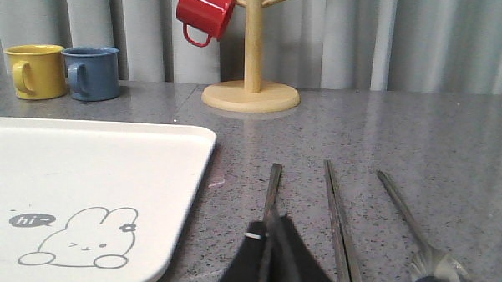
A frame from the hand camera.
In the photo, the fork @ (273, 190) appears, relative to the spoon @ (426, 258), more to the left.
Gripper direction (vertical, image) to get closer to the spoon @ (426, 258): down.
For the fork @ (273, 190) versus the spoon @ (426, 258) in the camera frame, the vertical direction is up.
